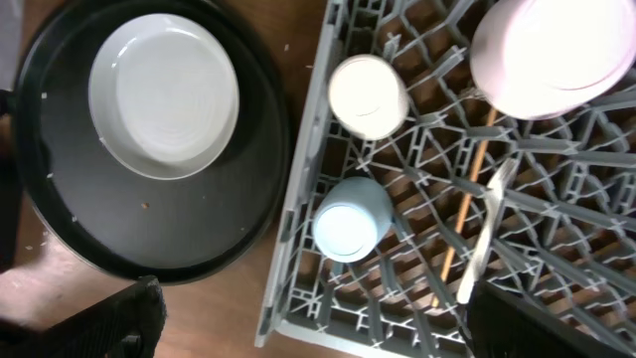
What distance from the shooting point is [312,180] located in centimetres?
33.9

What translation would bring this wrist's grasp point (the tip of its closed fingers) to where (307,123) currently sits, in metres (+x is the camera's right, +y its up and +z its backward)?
(-0.006, 0.081, -0.182)

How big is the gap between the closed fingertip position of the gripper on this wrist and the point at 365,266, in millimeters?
294

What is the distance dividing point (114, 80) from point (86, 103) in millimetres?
55

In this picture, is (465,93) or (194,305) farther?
(194,305)

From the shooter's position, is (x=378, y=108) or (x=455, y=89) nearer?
(x=378, y=108)

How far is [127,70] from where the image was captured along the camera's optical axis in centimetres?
39.1

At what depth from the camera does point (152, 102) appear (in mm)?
393

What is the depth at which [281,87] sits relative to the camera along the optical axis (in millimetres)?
364

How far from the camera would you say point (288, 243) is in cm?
30.2

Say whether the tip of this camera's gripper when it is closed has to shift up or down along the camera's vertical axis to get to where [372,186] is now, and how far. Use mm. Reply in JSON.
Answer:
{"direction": "up", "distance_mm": 26}

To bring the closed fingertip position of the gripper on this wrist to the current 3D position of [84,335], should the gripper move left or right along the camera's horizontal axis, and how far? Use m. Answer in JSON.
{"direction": "left", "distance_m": 0.046}

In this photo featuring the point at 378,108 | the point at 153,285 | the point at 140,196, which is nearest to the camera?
the point at 153,285

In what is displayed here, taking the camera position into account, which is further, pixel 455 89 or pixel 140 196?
pixel 140 196

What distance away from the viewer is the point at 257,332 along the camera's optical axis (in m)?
0.306

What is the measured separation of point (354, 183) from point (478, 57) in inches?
6.34

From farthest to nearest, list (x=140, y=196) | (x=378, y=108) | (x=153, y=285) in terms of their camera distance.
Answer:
(x=140, y=196), (x=378, y=108), (x=153, y=285)

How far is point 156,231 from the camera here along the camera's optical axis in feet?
1.372

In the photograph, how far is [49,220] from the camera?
420mm

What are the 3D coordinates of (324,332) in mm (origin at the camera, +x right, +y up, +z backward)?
(11, -181, -376)

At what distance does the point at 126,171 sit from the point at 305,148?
0.270 m

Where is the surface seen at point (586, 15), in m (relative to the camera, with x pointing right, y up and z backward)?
(0.205, 0.123, -0.242)

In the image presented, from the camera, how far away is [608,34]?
0.792 ft

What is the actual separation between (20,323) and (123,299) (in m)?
0.584

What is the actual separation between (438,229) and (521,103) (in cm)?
14.9

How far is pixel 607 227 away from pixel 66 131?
2.082ft

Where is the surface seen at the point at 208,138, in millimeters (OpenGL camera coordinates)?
(-129, 47, -389)
